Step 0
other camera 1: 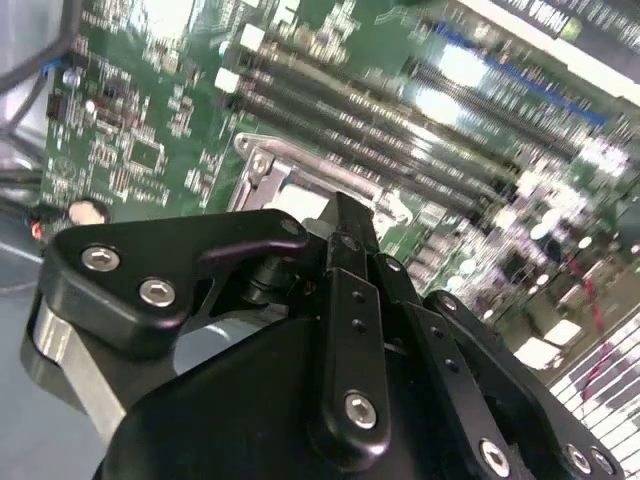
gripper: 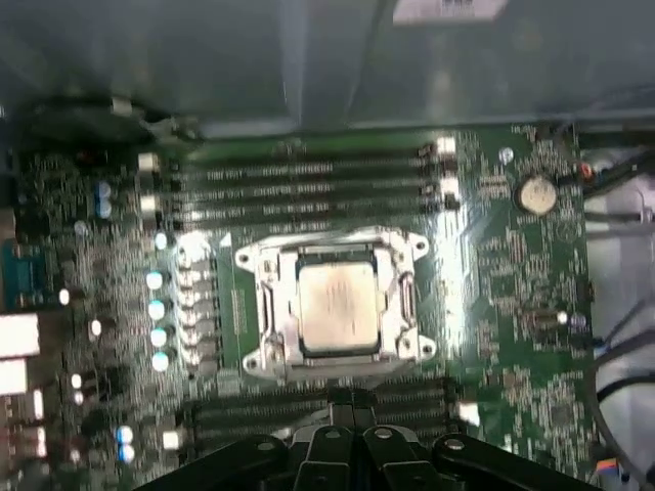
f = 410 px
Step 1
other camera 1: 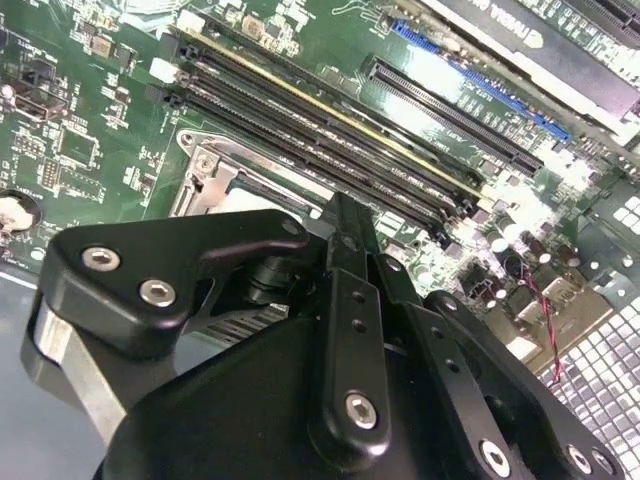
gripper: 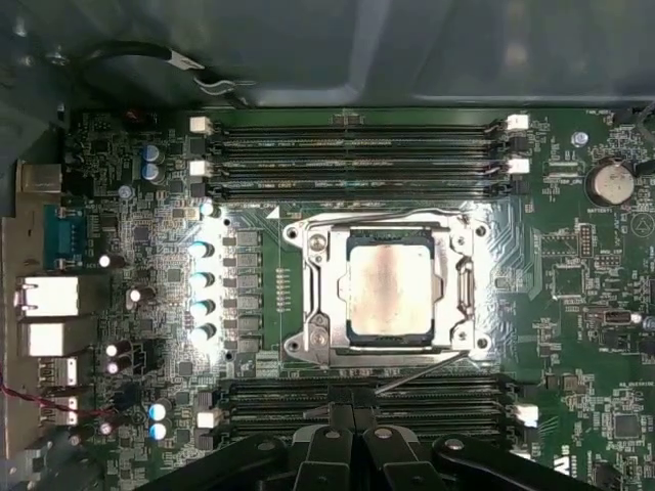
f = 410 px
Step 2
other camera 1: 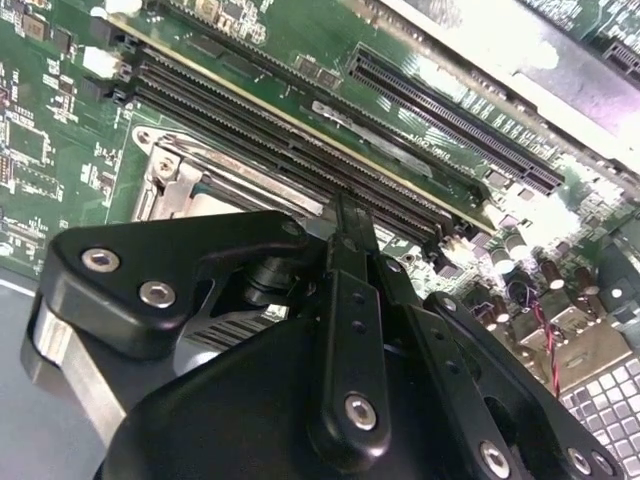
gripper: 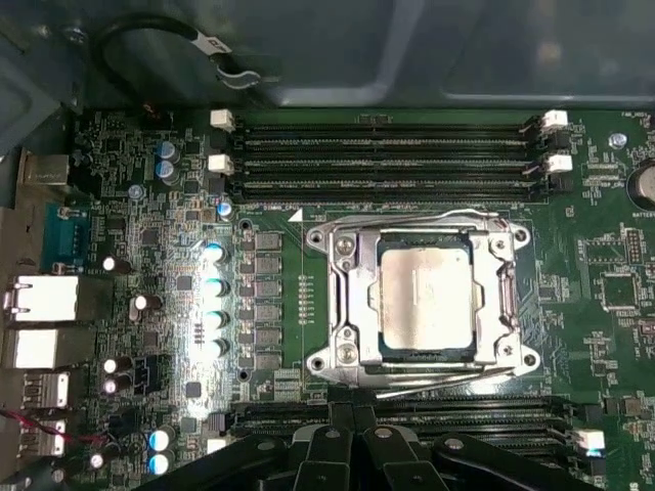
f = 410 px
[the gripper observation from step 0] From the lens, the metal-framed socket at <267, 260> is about 214 mm away.
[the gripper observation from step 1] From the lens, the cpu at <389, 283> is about 197 mm away.
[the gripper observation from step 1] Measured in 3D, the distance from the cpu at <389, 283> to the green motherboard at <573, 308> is 98 mm.
